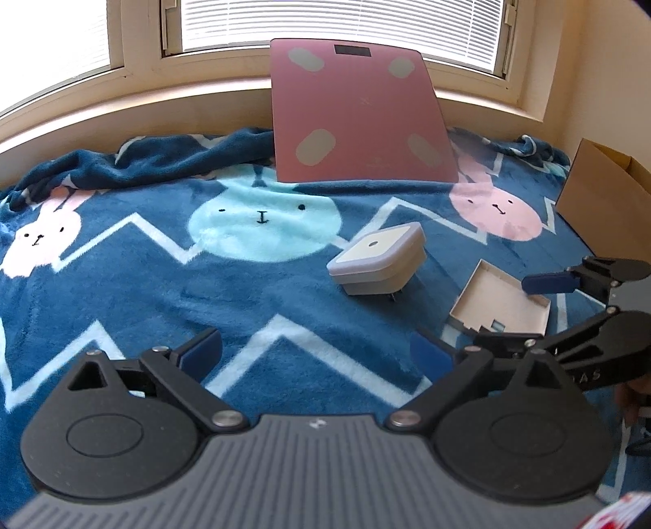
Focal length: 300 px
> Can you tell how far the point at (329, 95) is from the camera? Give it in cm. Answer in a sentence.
The point at (329, 95) has a depth from the camera of 37.8 cm.
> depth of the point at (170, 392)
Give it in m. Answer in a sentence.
Relative to the camera, the point at (170, 392) sits at a depth of 0.071 m.
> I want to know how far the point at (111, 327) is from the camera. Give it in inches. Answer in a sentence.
From the lens, the point at (111, 327) is about 7.6 in away.
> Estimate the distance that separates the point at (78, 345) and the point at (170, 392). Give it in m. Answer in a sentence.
The distance from the point at (78, 345) to the point at (170, 392) is 0.183 m.
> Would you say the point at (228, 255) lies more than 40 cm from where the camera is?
no
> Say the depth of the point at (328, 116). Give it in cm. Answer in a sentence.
In this image, the depth of the point at (328, 116) is roughly 37.4 cm.
